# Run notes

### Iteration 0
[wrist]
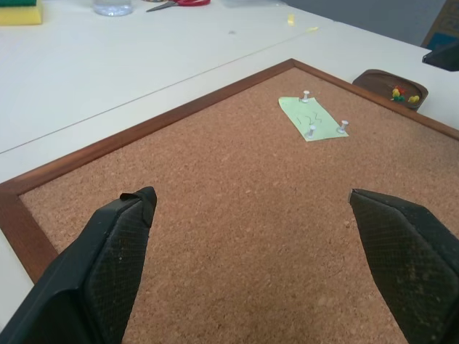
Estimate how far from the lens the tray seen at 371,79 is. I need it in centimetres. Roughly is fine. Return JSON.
{"result_cm": 40}
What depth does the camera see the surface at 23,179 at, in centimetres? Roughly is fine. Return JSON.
{"result_cm": 21}
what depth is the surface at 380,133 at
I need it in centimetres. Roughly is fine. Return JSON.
{"result_cm": 30}

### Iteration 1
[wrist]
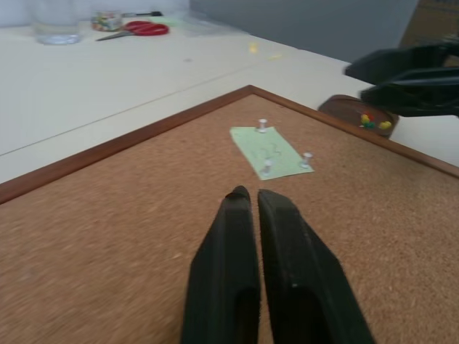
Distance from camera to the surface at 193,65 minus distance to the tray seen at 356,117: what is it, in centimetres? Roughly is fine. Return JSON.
{"result_cm": 13}

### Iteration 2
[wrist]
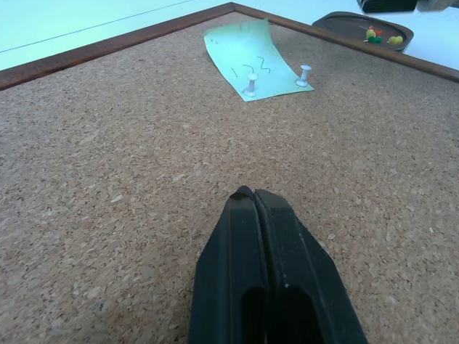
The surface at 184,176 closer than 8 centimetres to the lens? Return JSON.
{"result": false}
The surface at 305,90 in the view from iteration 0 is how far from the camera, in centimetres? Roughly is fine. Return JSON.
{"result_cm": 36}
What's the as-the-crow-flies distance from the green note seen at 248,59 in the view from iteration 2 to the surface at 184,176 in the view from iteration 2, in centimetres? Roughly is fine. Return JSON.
{"result_cm": 12}
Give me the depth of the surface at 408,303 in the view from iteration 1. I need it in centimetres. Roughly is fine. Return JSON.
{"result_cm": 15}
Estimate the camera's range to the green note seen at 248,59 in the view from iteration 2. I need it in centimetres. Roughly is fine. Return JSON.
{"result_cm": 21}
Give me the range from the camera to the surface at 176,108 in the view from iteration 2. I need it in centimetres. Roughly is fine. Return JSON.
{"result_cm": 16}
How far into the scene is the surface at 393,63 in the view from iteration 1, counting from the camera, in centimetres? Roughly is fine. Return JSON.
{"result_cm": 24}
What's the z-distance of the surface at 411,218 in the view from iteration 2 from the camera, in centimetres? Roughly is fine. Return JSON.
{"result_cm": 12}
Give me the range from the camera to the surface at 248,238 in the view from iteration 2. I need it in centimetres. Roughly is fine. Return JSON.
{"result_cm": 7}
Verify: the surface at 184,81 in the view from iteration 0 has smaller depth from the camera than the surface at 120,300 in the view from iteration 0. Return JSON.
{"result": false}
